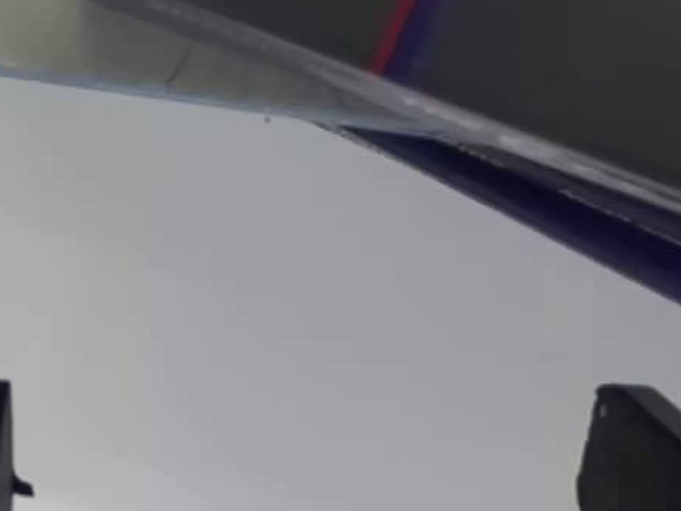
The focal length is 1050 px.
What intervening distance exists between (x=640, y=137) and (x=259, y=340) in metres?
0.12

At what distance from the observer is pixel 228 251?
24.3 cm

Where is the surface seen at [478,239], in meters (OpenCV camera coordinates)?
(0.030, -0.003, 0.252)

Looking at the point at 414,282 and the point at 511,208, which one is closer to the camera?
the point at 511,208

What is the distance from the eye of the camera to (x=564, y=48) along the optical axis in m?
0.15

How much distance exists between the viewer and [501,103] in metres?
0.15

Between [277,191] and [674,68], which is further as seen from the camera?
[277,191]

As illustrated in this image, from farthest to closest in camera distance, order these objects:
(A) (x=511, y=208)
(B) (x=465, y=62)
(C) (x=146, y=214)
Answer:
(C) (x=146, y=214)
(A) (x=511, y=208)
(B) (x=465, y=62)

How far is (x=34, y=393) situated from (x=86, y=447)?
0.02m

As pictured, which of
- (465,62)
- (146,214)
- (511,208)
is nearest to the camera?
(465,62)

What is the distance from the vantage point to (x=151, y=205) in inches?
9.43

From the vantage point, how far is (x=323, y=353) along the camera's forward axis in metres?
0.25

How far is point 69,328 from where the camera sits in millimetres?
239

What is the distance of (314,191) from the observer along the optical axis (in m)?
0.24

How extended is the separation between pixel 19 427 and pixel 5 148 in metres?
0.07

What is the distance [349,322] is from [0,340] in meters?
0.08

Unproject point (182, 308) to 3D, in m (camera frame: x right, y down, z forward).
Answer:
(-0.036, 0.012, 0.242)

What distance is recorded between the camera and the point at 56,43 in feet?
0.52

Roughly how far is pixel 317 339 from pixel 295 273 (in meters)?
0.02

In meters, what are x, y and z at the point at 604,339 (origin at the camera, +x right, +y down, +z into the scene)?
(0.057, 0.019, 0.258)

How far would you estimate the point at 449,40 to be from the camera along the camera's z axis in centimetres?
14.5

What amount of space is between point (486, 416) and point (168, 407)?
7.3cm

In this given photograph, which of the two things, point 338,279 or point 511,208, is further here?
point 338,279
